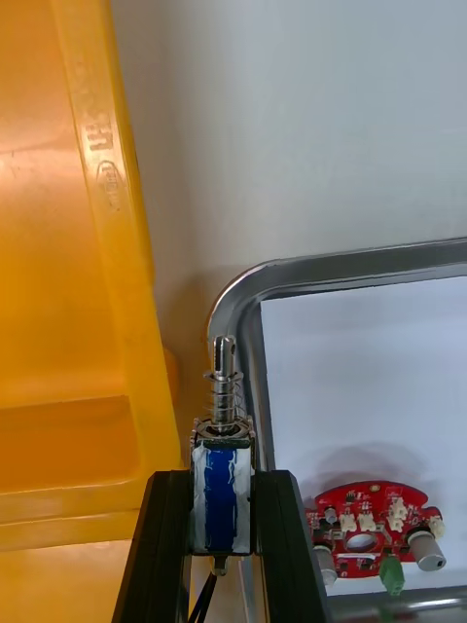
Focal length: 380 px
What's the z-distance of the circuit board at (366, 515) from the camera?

22.1 centimetres

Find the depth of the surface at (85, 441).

18.4 centimetres

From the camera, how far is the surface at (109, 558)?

24.4 centimetres

